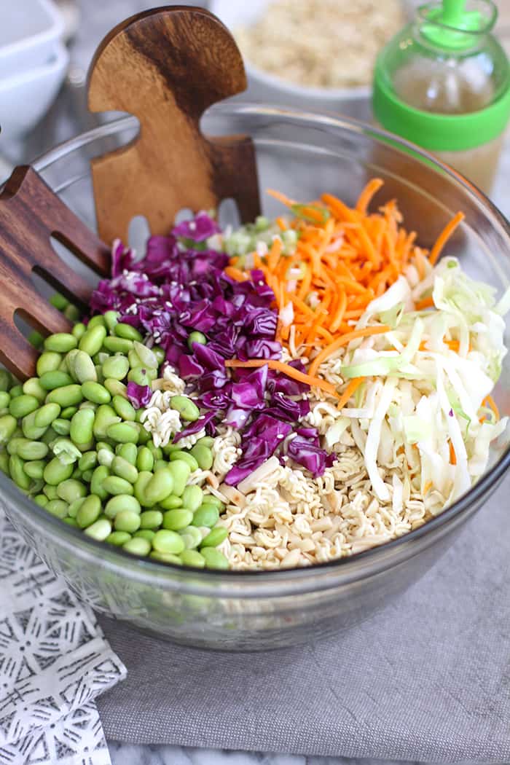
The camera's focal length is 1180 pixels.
How far are the shredded carrot located at 284,371 and the purple cabbage piece located at 197,228 from each other? A rough figure will do. Say it as you would aloud. thirteen centimetres
i need the depth for the purple cabbage piece located at 197,228
A rough figure will do. Say it as you would aloud. sixty-four centimetres
How far from the camera would you say the wooden serving utensil head located at 169,121 is? A rough figure will do. Say it as you would aloud. sixty-two centimetres
Depth to pixel 303,31, please. A rough figure will do. Say it as you would aloud. eighty-one centimetres
If I'm looking through this camera, how far away is the shredded carrot located at 284,371? A rough figure will do. Say it as you would aloud. fifty-five centimetres
Calculate the distance from the wooden serving utensil head located at 169,121 to pixel 257,310. A rough figure will do. Say it as you would aloud. twelve centimetres
